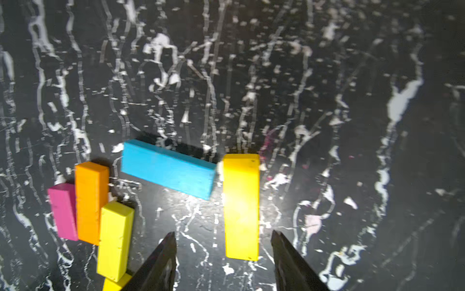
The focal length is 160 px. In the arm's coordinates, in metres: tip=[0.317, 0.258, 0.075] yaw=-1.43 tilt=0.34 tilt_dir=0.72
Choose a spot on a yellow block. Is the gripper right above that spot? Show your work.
Yellow block: pixel (241, 184)
Spot straight below the gripper: (236, 201)
Gap right in the picture: about 0.003 m
Gap up in the picture: about 0.015 m
Picture right, in the arm's axes = (cos(yaw), sin(yaw)) = (cos(-1.43), sin(-1.43)) = (0.140, -0.990)
Picture up, in the arm's axes = (-sin(yaw), cos(yaw)) = (0.990, 0.140)
Move = gap right * picture right + gap up * picture up = 0.003 * (0.140, -0.990) + 0.015 * (0.990, 0.140) = (0.015, -0.001) m
Goal = tip + move = (0.317, 0.258) + (0.015, -0.001) = (0.332, 0.257) m
Length of the move = sqrt(0.015^2 + (-0.001)^2) = 0.015 m
Lined up (within 0.02 m)? 0.015 < 0.02, so yes
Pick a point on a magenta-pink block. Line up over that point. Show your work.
Magenta-pink block: pixel (62, 193)
Spot straight below the gripper: (236, 201)
Gap right in the picture: about -0.196 m
Gap up in the picture: about -0.014 m (as if seen from straight overhead; perspective puts the point's pixel above the landing spot)
Picture right, in the arm's axes = (cos(yaw), sin(yaw)) = (cos(-1.43), sin(-1.43)) = (0.140, -0.990)
Picture up, in the arm's axes = (-sin(yaw), cos(yaw)) = (0.990, 0.140)
Move = gap right * picture right + gap up * picture up = -0.196 * (0.140, -0.990) + (-0.014) * (0.990, 0.140) = (-0.041, 0.192) m
Goal = tip + move = (0.317, 0.258) + (-0.041, 0.192) = (0.276, 0.450) m
Length of the move = sqrt((-0.041)^2 + 0.192^2) = 0.196 m
Lined up before the move (within 0.02 m)? 0.196 >= 0.02, so no
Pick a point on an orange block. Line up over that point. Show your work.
Orange block: pixel (92, 174)
Spot straight below the gripper: (236, 201)
Gap right in the picture: about -0.149 m
Gap up in the picture: about 0.011 m
Picture right, in the arm's axes = (cos(yaw), sin(yaw)) = (cos(-1.43), sin(-1.43)) = (0.140, -0.990)
Picture up, in the arm's axes = (-sin(yaw), cos(yaw)) = (0.990, 0.140)
Move = gap right * picture right + gap up * picture up = -0.149 * (0.140, -0.990) + 0.011 * (0.990, 0.140) = (-0.010, 0.149) m
Goal = tip + move = (0.317, 0.258) + (-0.010, 0.149) = (0.307, 0.407) m
Length of the move = sqrt((-0.010)^2 + 0.149^2) = 0.149 m
Lined up before the move (within 0.02 m)? 0.149 >= 0.02, so no
